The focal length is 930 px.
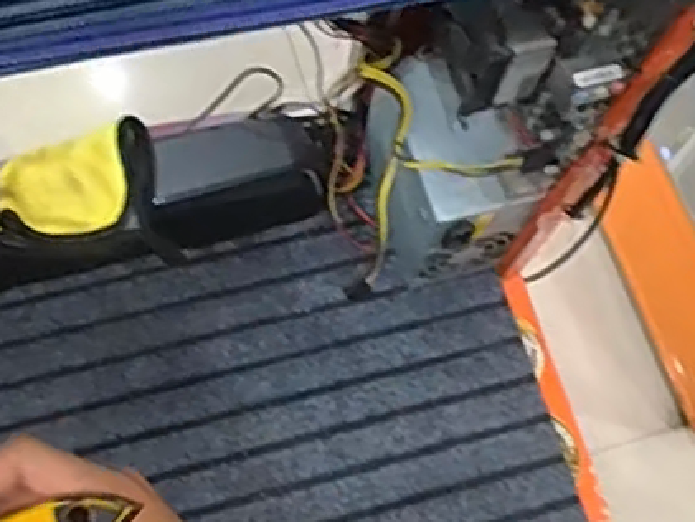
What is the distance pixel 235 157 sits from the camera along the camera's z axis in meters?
0.777

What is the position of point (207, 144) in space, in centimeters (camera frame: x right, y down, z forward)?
(-12.0, -9.8, 78.1)

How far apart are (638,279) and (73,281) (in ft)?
3.533

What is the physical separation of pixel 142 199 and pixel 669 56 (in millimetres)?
406

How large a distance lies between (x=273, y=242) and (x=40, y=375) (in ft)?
0.760

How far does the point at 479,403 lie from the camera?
2.618 feet

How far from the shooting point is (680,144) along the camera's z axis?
138.6cm

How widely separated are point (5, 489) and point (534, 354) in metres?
0.522

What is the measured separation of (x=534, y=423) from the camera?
79.5 cm

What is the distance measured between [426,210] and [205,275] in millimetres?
220

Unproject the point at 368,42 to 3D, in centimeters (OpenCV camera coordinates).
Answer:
(1.6, -17.3, 74.2)

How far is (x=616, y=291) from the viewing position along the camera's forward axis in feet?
5.389

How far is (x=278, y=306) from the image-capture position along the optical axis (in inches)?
31.96

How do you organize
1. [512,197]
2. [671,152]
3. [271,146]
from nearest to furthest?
[512,197] → [271,146] → [671,152]

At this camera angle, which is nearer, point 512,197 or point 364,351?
point 512,197

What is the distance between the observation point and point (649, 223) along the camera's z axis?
1.540 metres

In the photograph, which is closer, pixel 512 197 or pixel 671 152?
pixel 512 197

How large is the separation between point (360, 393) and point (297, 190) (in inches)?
7.36

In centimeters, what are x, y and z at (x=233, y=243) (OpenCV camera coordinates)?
(-10.3, -1.5, 82.7)

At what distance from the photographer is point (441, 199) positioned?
70.3 cm

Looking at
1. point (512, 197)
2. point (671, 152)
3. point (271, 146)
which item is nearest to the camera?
point (512, 197)

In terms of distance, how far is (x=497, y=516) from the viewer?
75.9cm

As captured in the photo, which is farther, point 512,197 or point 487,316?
point 487,316
